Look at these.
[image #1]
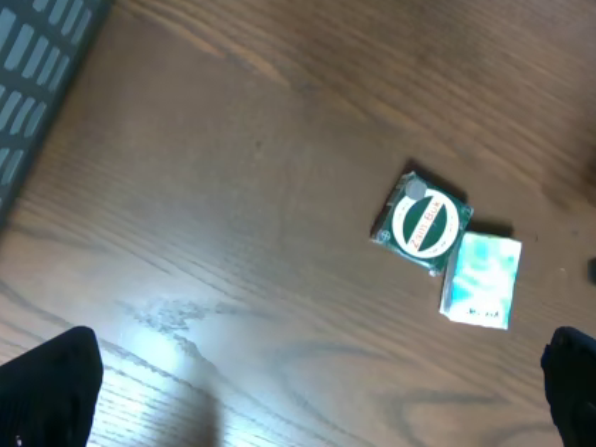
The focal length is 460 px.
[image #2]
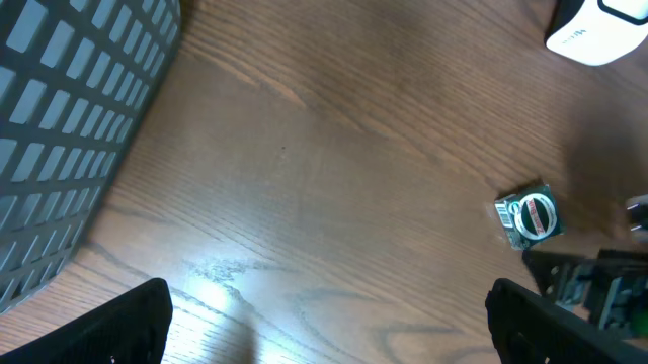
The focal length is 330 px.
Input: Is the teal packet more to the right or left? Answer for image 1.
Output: right
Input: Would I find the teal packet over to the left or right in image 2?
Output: right
